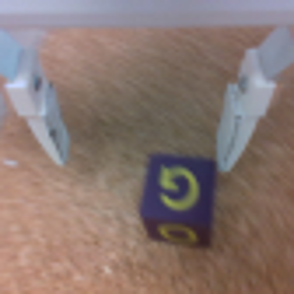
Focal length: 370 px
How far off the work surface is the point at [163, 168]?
about 3.7 cm
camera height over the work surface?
about 19.8 cm
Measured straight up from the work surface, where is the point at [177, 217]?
about 3.6 cm
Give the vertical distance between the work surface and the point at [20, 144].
about 0.0 cm
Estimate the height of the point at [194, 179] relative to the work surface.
about 3.6 cm
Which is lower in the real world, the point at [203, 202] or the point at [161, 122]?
the point at [161, 122]
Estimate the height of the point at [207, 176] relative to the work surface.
about 3.6 cm
